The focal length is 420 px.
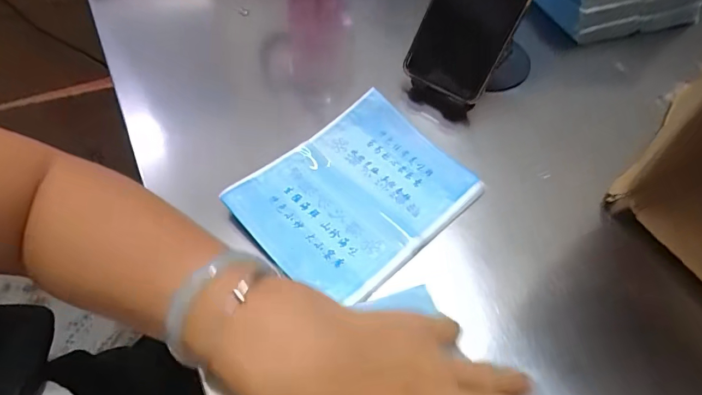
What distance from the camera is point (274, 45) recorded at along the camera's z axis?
70.1 centimetres

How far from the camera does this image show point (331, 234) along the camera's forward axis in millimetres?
304

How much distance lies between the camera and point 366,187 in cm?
32.8

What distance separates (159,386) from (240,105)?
0.762m

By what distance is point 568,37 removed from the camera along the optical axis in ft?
1.559

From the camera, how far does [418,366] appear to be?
19.4 centimetres

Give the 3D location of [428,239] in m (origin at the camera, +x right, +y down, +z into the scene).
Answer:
(0.055, 0.030, 0.303)

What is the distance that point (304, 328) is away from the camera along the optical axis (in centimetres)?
17.6

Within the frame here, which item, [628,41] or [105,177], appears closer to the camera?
[105,177]

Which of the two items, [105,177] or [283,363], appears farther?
[105,177]

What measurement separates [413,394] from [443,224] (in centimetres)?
14.8

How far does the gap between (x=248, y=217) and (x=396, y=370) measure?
0.535ft

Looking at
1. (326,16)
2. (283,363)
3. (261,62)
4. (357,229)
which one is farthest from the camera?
(261,62)

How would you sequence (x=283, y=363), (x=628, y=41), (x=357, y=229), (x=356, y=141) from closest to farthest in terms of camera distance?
(x=283, y=363), (x=357, y=229), (x=356, y=141), (x=628, y=41)

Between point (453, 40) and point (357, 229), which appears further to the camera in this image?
point (453, 40)

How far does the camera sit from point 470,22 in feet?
1.321

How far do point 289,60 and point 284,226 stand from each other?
0.522 metres

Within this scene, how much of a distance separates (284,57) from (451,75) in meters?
0.381

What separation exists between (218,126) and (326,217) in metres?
0.951

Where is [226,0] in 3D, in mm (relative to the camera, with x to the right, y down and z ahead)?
(-207, -330, 711)

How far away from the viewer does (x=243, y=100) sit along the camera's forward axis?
100.9 centimetres

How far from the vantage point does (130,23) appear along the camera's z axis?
0.998 m

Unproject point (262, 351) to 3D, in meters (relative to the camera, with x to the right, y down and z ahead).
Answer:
(-0.035, 0.061, 0.170)
